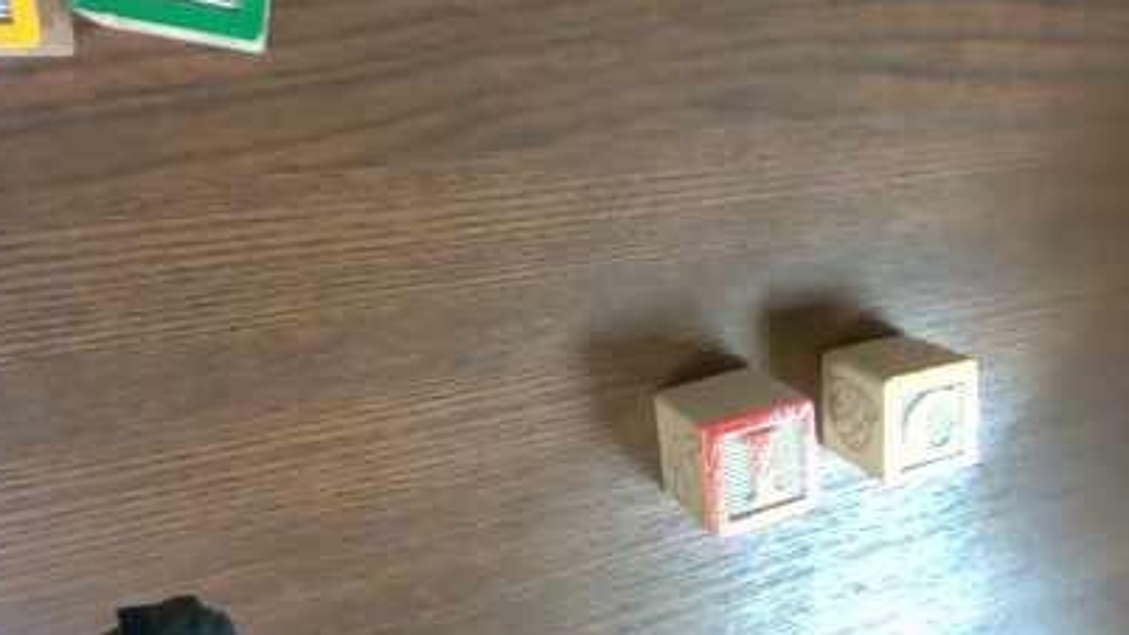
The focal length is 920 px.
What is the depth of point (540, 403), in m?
0.226
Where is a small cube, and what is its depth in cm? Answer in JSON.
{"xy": [731, 420], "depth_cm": 21.4}
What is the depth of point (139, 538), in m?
0.195
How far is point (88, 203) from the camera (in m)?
0.179
